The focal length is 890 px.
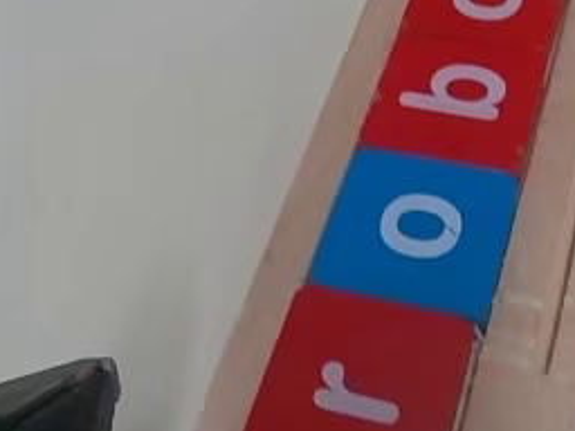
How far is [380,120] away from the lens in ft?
0.543

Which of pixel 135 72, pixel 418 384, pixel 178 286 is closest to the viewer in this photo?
pixel 418 384

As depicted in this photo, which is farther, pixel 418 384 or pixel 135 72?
pixel 135 72

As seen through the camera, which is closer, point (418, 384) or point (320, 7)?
point (418, 384)

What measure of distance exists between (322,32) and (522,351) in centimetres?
8.8

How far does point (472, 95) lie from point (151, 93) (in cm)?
6.8

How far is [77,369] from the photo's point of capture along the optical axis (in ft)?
0.320

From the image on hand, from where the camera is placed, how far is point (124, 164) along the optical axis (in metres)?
0.182

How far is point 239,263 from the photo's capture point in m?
0.164

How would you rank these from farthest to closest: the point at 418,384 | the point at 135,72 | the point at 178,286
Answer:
1. the point at 135,72
2. the point at 178,286
3. the point at 418,384

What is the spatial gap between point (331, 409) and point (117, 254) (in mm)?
57

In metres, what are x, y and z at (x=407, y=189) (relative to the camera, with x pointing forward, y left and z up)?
(0.155, -0.021, 0.004)

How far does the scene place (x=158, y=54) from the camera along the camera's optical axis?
198 mm

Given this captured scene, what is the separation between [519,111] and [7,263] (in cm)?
10.0

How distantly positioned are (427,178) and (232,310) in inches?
1.64

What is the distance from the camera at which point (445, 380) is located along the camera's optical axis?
0.133 meters

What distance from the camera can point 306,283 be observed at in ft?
0.484

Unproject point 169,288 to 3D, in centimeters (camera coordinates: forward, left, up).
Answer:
(16.3, 2.1, -1.4)

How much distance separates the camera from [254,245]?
166 mm

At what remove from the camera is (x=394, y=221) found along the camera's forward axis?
15.1 cm

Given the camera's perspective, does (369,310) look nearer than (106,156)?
Yes

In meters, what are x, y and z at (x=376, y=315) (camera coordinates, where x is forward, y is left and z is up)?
(0.141, -0.014, -0.016)

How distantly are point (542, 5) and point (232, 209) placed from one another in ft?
0.241
